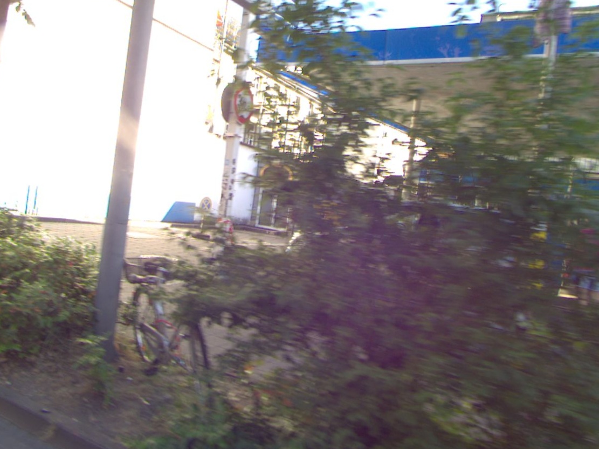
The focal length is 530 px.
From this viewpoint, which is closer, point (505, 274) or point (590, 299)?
point (590, 299)

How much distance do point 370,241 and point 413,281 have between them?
0.41m

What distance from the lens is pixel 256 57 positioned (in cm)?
326

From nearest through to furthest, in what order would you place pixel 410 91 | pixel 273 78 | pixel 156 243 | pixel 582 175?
pixel 410 91 → pixel 582 175 → pixel 273 78 → pixel 156 243

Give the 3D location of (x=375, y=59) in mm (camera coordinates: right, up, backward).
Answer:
(366, 773, -2608)

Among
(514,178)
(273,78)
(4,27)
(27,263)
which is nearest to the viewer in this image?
(514,178)

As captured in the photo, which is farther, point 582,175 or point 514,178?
point 582,175

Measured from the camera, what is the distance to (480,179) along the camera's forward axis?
254cm

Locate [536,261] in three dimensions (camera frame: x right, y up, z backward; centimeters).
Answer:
(107, -16, -252)

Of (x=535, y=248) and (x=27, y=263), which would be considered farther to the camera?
(x=27, y=263)

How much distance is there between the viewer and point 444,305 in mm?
2812

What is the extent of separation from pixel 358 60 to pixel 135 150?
7.22ft

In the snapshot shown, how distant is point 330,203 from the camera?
307 cm

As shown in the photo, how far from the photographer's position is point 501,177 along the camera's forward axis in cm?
251

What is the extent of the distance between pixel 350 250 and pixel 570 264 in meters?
0.99

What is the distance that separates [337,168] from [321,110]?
0.33 m

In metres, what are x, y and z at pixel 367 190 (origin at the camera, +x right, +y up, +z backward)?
(0.41, 0.20, -3.26)

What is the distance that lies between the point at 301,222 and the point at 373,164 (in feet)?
1.88

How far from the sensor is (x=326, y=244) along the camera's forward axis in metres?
3.21

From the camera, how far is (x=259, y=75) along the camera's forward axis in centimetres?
297

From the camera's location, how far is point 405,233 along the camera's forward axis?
3.46 m

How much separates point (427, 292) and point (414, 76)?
1.08 m

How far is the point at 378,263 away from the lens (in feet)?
10.2
